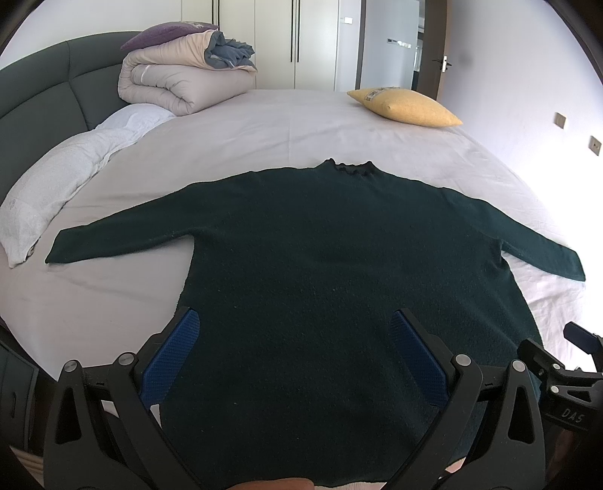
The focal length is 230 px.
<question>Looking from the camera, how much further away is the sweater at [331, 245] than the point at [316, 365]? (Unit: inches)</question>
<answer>3.5</answer>
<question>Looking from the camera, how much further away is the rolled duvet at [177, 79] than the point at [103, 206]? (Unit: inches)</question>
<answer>14.9</answer>
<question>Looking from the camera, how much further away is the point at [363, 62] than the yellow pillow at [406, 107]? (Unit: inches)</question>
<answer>55.0</answer>
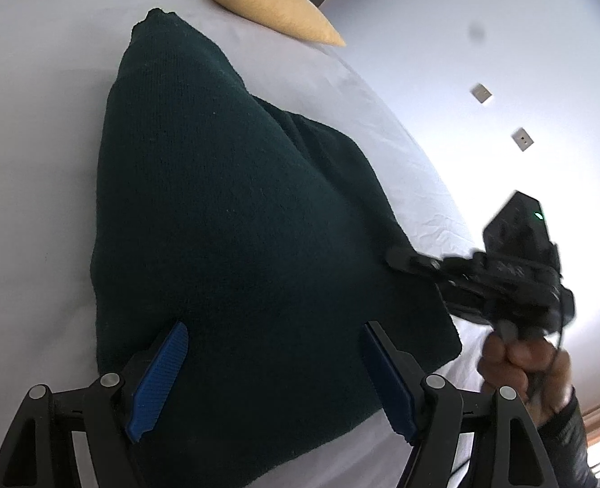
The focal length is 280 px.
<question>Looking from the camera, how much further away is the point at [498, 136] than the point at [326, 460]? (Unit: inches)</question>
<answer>35.9</answer>
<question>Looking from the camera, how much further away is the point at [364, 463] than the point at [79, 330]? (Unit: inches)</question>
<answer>2.2</answer>
